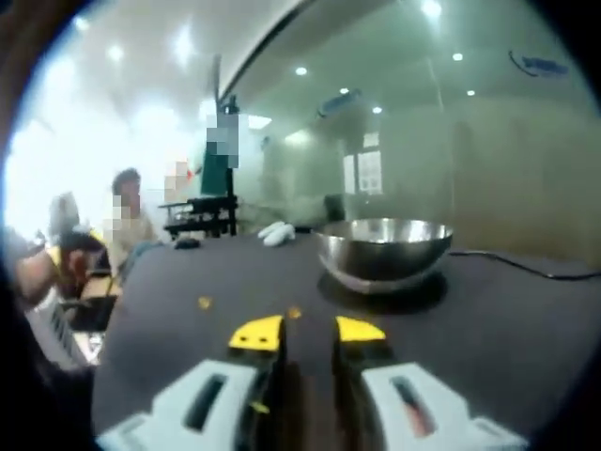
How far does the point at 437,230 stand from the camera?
26.1 centimetres

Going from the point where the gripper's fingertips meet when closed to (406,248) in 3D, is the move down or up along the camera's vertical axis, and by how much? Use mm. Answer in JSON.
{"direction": "up", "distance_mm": 35}

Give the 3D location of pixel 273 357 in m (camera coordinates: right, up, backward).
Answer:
(-0.013, -0.050, -0.064)

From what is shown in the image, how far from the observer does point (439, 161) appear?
44.6 centimetres

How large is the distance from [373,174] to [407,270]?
521 millimetres

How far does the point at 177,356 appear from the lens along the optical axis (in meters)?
0.13

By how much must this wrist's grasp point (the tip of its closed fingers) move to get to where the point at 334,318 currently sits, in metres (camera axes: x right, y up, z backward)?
(0.019, -0.049, -0.083)

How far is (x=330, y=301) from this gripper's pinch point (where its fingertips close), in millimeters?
131

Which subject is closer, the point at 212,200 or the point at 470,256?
the point at 470,256

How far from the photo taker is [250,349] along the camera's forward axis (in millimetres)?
69

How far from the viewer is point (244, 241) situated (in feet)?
2.16

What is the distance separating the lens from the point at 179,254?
1.643ft

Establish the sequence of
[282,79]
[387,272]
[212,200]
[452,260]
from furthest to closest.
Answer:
[282,79]
[212,200]
[452,260]
[387,272]

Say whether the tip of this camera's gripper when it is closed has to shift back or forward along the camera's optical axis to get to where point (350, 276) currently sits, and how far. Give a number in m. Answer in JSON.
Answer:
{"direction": "forward", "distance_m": 0.089}

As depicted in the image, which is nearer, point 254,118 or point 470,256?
point 470,256

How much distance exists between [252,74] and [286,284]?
5.918ft

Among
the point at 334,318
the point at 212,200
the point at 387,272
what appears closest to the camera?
the point at 387,272

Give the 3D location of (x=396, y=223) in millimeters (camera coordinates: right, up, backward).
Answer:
(162, 8, -338)

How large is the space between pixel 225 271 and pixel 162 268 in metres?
0.18

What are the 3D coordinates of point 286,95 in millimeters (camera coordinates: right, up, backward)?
(-122, 748, -931)

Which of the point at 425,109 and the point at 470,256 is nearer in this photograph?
the point at 470,256

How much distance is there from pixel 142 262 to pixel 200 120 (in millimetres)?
3176

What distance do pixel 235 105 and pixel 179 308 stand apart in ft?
3.42

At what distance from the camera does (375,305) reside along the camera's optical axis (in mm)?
228

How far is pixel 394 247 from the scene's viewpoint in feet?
0.58

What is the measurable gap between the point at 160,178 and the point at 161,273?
3.13 meters

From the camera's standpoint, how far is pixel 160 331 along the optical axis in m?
0.16
